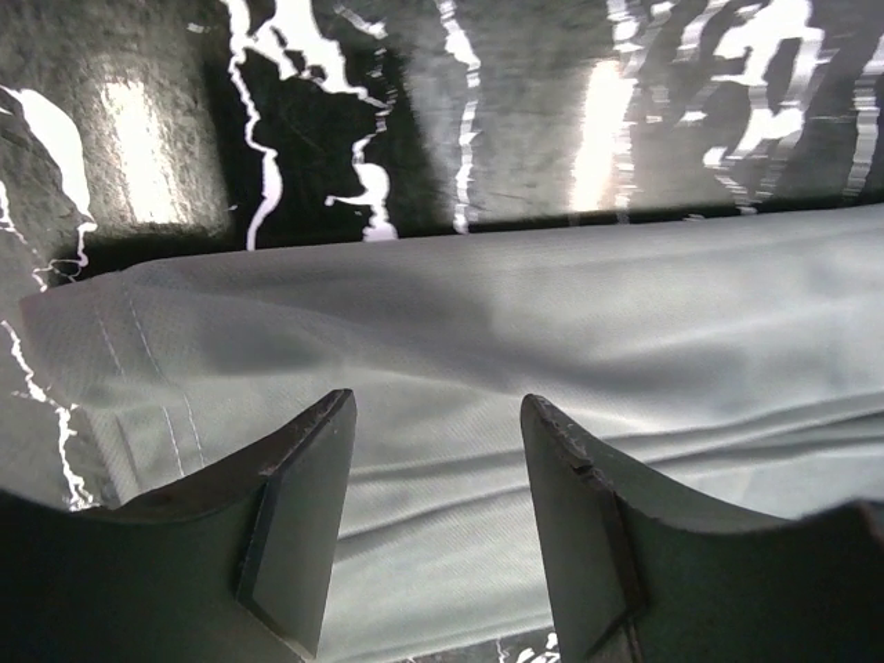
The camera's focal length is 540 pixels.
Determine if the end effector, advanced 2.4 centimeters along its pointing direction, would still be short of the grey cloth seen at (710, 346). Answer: yes
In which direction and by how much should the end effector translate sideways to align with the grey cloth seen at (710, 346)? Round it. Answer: right: 4 inches
